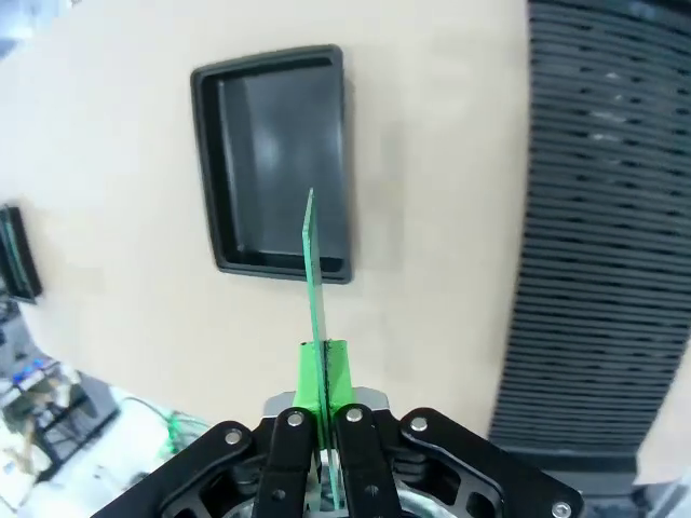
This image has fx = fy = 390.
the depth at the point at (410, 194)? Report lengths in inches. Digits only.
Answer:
12.2
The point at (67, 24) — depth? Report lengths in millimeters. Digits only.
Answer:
337
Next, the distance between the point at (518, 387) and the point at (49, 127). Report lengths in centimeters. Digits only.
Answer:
65.5
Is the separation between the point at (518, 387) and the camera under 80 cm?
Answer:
Yes.
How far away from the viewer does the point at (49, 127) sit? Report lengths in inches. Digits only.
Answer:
16.0
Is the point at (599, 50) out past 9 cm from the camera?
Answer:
Yes.
